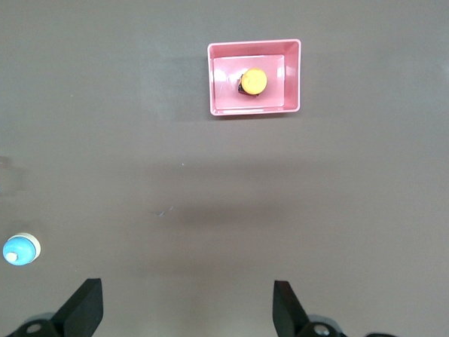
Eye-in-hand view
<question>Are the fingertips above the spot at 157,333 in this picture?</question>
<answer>yes</answer>
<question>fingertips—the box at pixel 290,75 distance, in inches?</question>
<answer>about 17.1 in</answer>
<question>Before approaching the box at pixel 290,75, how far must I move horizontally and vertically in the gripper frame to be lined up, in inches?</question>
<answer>right: 6.0 in / up: 7.9 in</answer>
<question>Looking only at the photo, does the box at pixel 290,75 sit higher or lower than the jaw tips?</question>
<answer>higher</answer>
